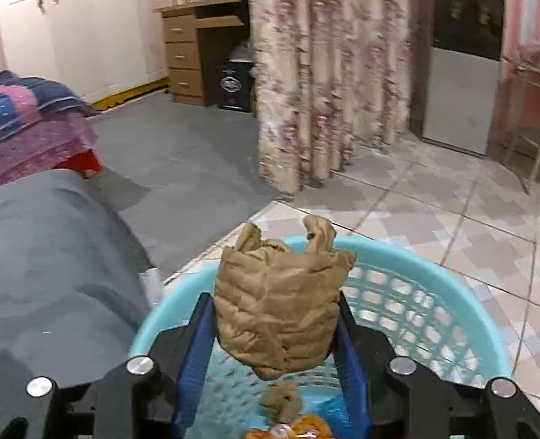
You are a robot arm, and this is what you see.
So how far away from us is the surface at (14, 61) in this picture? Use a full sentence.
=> The range from the camera to the surface at (14, 61) is 1.78 m.
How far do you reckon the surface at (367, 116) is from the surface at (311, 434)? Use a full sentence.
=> Measured point to point, the surface at (367, 116) and the surface at (311, 434) are 1.26 m apart.
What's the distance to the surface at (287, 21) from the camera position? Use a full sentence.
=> Relative to the camera, the surface at (287, 21) sits at a depth of 0.88 m.
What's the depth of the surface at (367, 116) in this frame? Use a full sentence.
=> Looking through the camera, the surface at (367, 116) is about 1.35 m away.
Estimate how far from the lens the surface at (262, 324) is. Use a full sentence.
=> From where the picture was taken, the surface at (262, 324) is about 0.09 m away.
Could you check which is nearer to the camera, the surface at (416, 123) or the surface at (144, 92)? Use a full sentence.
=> The nearer to the camera, of the surface at (416, 123) and the surface at (144, 92), is the surface at (416, 123).
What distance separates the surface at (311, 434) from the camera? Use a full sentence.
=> The z-distance from the camera to the surface at (311, 434) is 0.34 m.
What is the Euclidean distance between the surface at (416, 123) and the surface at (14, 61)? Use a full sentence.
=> The straight-line distance between the surface at (416, 123) and the surface at (14, 61) is 2.67 m.
